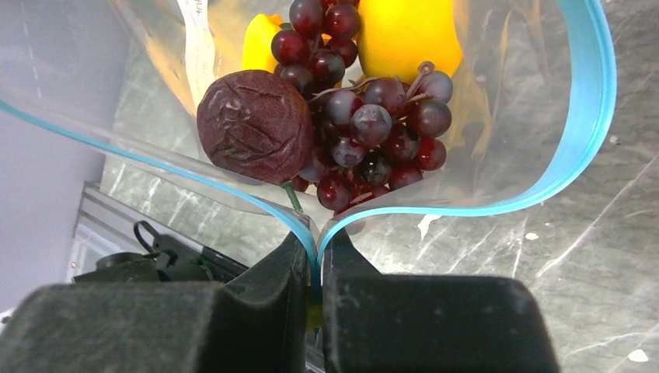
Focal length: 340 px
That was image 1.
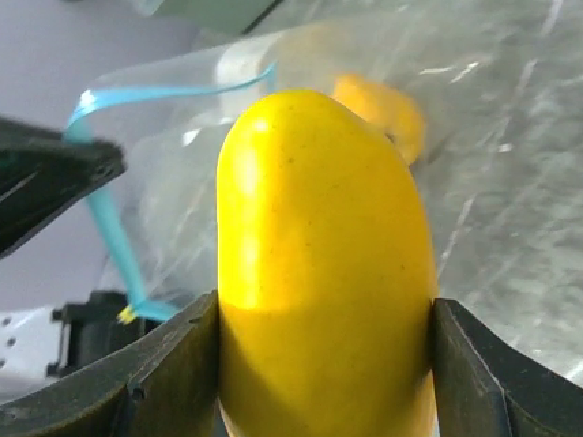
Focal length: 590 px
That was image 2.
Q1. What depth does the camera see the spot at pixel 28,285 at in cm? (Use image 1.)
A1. 51.5

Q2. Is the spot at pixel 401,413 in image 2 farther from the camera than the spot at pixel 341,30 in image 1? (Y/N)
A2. N

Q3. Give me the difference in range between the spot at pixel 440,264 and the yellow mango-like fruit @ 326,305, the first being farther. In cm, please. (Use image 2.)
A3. 29.1

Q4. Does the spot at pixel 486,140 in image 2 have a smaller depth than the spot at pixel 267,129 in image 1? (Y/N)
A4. N

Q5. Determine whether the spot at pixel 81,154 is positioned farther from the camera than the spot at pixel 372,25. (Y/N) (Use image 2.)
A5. N

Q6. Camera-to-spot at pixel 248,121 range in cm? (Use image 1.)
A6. 14.4

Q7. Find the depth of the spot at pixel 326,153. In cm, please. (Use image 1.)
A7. 17.7

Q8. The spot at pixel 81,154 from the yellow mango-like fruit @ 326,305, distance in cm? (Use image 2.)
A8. 20.4

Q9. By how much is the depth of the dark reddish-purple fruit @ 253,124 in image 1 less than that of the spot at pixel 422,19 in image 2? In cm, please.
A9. 32.7

